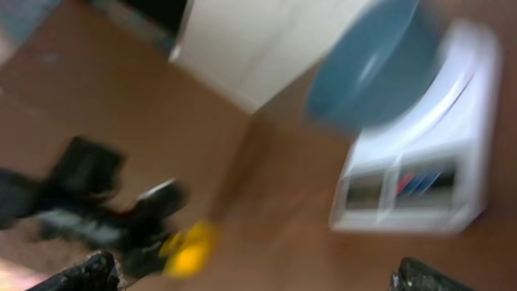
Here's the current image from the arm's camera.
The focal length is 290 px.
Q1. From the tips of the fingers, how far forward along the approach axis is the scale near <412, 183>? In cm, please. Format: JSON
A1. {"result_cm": 16.1}

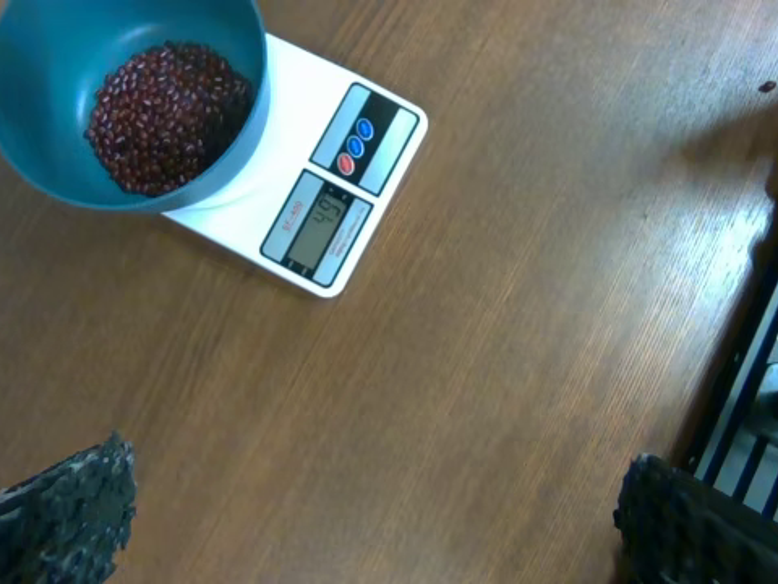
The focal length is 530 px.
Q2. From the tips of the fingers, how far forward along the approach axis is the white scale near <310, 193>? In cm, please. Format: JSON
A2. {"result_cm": 28.9}

